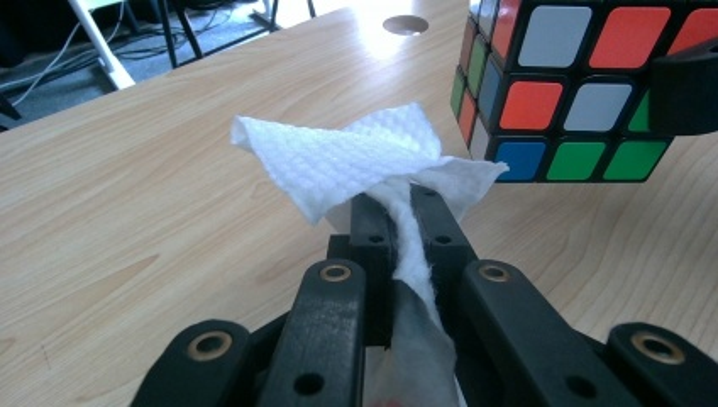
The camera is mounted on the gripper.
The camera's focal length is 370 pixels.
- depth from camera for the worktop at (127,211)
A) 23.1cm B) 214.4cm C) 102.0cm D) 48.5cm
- A) 23.1cm
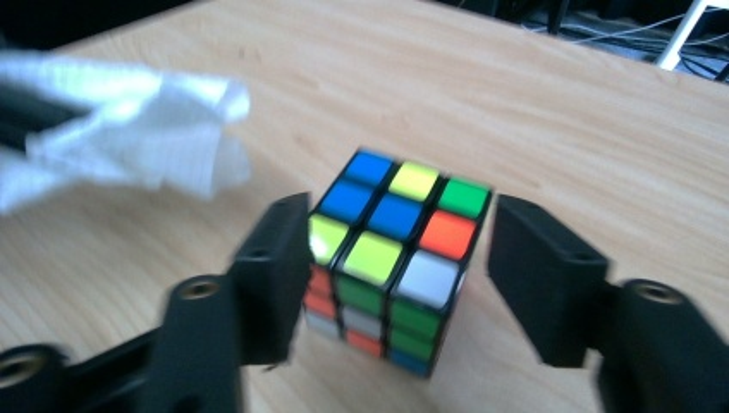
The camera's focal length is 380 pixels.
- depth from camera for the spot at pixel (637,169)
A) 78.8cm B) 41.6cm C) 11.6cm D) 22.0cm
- D) 22.0cm
